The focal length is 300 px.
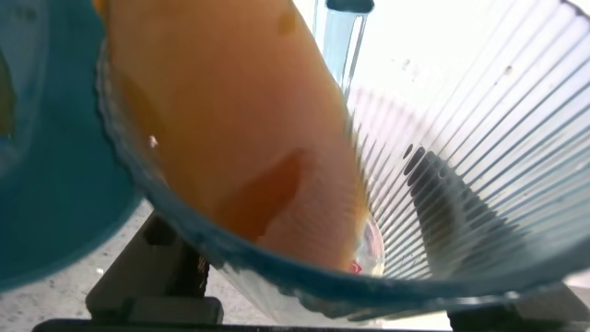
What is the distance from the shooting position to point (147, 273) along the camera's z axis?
0.07 m

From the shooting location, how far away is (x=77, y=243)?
0.12m

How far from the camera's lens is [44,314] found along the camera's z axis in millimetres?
176

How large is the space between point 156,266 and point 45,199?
0.10 meters

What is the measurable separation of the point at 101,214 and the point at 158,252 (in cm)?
7.7

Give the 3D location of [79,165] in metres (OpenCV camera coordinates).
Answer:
(-0.105, -0.002, 0.146)

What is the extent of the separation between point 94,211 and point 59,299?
9.4 centimetres

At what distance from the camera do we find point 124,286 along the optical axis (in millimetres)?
67

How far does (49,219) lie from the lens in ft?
0.43

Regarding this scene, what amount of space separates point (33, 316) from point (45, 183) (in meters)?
0.09

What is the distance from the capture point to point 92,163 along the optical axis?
14.6 centimetres

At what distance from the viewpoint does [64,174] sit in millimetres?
144

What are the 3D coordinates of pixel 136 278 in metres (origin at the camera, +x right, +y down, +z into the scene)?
(-0.036, 0.025, 0.069)

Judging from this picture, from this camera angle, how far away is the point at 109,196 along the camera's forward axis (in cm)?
13.8

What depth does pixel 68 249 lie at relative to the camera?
121 millimetres

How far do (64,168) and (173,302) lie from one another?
124 mm

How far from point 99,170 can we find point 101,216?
0.03 meters

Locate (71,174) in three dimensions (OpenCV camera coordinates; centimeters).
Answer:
(-10.8, 0.3, 14.4)
